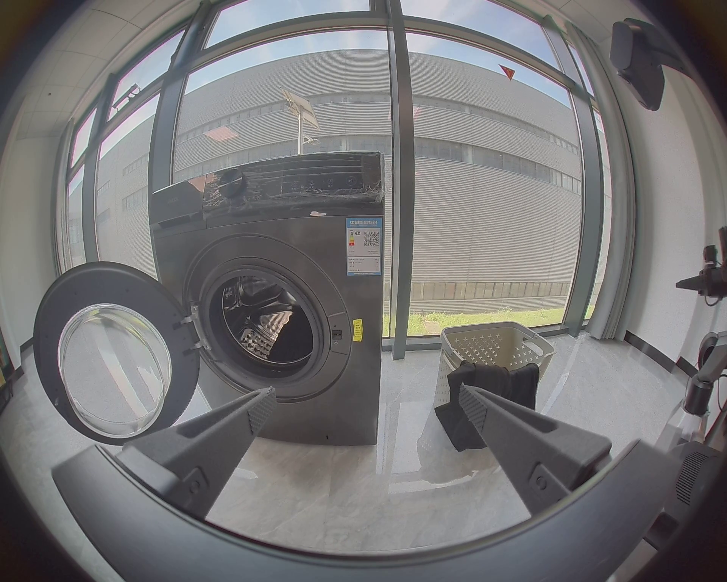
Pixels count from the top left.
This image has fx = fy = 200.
Q1. Which would the camera see as farther away: point column 234, row 360 or point column 400, row 139?
A1. point column 400, row 139

Q2. How far back from point column 244, row 262 is point column 346, row 124 along the optical axis, in cm?
A2. 42.0

Q3. How much distance separates the camera from point column 410, row 407, in cm?
A3. 74.3

Q4. How far is point column 324, row 242 from where the picture was taken, in cm?
A4. 36.5

Q5. In three-dimensional space, how far apart are point column 234, row 360 and point column 400, row 139, in cm?
A5. 104.0

Q6. Length of the straight line joining point column 244, row 262 and point column 346, row 124, in cm?
A6. 89.9

Q7. Could you estimate how far point column 451, row 451 is from the camera, in cm?
A7. 53.0

